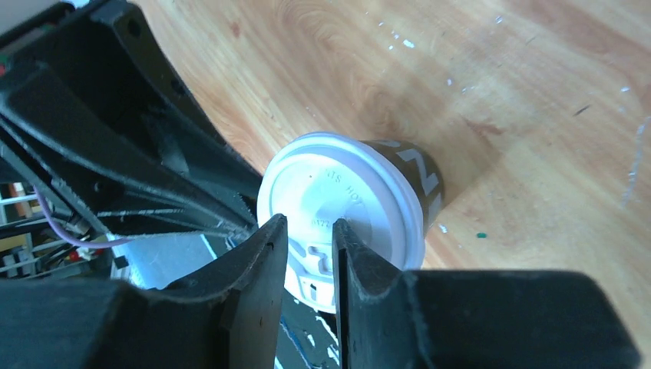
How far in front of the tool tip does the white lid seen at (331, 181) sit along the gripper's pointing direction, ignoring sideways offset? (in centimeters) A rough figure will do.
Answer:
1
